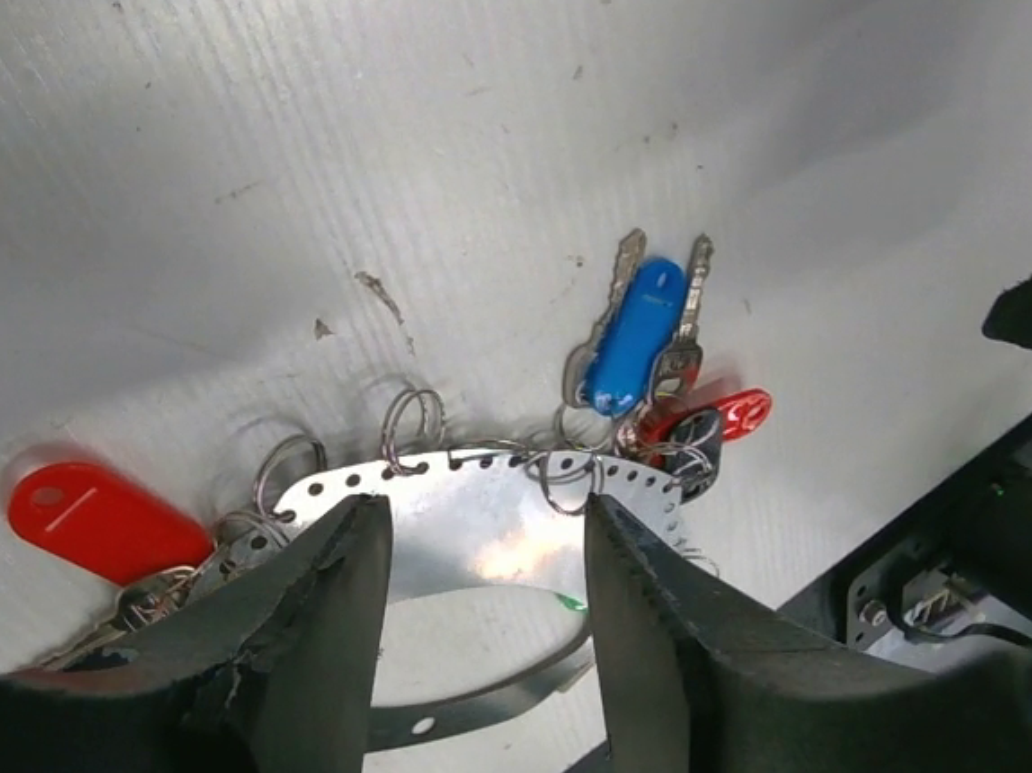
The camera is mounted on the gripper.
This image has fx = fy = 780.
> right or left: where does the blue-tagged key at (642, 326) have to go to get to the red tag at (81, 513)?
left
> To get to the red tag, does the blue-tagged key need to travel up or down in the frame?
down
